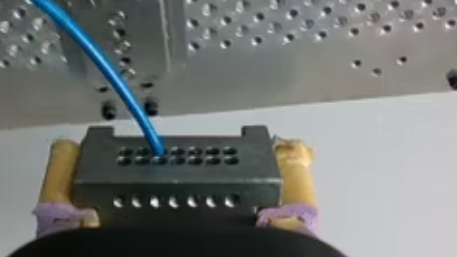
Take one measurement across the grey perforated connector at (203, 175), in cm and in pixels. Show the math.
Real span: about 4.1 cm
Opposite edges: (70, 175), (280, 175)
Span in the image = 280 - 70 = 210 px
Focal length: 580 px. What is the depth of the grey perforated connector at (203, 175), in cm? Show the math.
Distance from the camera = focal length * real span / span in the image = 580 * 4.1 / 210 = 11.3 cm
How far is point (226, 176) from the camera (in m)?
0.112
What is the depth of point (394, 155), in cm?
49.1
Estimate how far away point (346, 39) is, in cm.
36.8
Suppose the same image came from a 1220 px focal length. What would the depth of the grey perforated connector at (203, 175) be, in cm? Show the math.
Distance from the camera = focal length * real span / span in the image = 1220 * 4.1 / 210 = 23.8 cm
